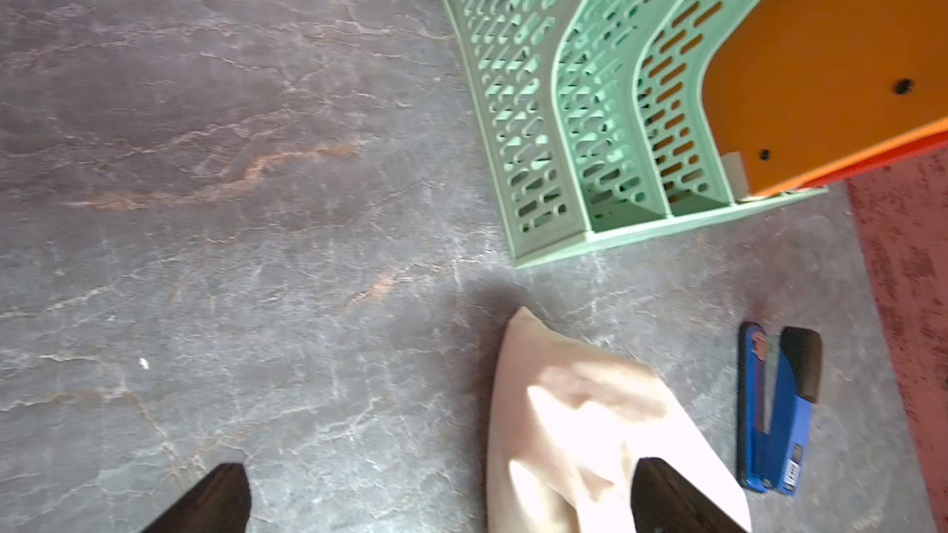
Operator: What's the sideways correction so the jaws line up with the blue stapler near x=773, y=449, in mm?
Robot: Right 312 millimetres.
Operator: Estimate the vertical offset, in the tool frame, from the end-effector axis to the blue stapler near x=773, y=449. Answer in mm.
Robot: Down 237 millimetres.
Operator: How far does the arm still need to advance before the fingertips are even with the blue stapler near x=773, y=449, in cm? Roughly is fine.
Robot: Approximately 19 centimetres.
